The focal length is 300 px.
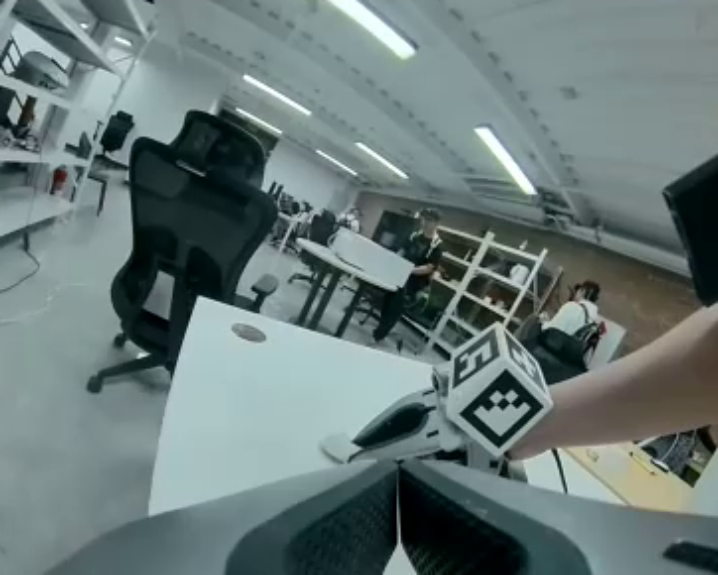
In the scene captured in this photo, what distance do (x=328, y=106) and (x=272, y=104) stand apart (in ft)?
4.162

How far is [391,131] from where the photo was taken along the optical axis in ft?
14.970

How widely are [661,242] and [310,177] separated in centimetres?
587.1

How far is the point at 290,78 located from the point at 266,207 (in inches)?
189.66

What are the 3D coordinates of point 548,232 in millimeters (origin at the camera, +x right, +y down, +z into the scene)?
(2790, -868, 3941)

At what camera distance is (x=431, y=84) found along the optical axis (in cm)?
297.6

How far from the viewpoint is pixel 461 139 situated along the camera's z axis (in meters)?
3.777

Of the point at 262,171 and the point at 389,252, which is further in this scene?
the point at 389,252

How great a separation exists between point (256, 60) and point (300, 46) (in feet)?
4.990

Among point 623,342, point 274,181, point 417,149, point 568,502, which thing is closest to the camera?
point 568,502

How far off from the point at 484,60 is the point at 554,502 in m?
3.045

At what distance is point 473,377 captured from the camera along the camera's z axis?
0.693ft

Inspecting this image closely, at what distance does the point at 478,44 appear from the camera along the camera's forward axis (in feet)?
6.667

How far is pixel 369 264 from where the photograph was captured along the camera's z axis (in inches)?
99.81

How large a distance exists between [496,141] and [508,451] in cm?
318.8

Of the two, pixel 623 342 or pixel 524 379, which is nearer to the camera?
pixel 524 379

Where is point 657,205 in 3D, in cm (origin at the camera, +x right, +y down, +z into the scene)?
(311.7, -97.2, 226.7)

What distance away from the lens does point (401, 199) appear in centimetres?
564.8

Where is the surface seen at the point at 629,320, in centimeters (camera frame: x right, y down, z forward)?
(317.8, 32.3, 270.9)

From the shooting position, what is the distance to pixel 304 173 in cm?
577.0

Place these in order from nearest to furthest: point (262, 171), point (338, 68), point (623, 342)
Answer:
point (262, 171)
point (623, 342)
point (338, 68)

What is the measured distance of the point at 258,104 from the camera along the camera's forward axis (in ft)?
17.450

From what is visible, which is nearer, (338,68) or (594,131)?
(594,131)
